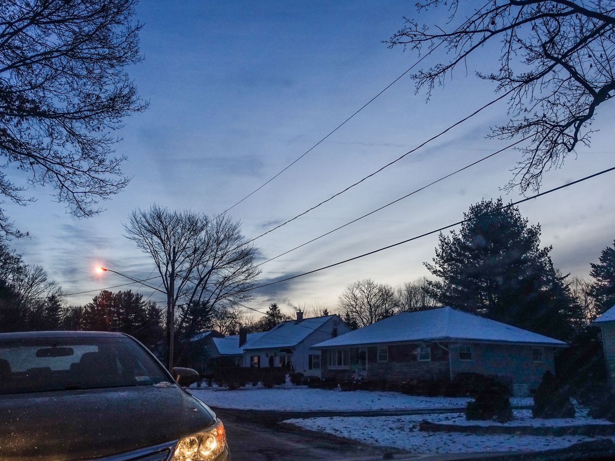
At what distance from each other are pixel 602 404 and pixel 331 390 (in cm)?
1817

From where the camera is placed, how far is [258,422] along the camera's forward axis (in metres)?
14.2

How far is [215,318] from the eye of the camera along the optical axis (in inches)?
1444

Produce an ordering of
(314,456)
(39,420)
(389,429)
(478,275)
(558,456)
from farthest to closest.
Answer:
(478,275)
(389,429)
(314,456)
(39,420)
(558,456)

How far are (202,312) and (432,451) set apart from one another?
2924 centimetres

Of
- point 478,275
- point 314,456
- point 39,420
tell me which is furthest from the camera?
point 478,275

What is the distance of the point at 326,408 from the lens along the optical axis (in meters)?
18.3

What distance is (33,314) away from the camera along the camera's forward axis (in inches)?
1749

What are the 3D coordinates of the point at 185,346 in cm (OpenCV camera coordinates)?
(-878, 838, 3952)

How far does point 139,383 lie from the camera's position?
4.21 metres

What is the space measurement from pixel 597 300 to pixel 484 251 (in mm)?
10771

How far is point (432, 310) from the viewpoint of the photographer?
102ft

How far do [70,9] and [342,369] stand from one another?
91.0 ft

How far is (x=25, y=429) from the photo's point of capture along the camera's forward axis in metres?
2.88

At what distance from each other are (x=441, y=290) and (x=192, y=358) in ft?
94.0

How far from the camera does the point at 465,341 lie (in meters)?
25.8

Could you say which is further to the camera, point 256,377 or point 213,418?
point 256,377

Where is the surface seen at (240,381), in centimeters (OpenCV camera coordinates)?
(-406, 917, 3307)

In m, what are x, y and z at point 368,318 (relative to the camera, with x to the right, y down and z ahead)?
(7.78, 11.28, 69.76)

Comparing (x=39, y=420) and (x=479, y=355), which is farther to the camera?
(x=479, y=355)

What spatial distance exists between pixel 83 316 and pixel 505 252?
48.9 m

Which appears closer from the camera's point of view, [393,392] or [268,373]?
[393,392]

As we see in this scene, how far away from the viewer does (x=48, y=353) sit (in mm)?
4586
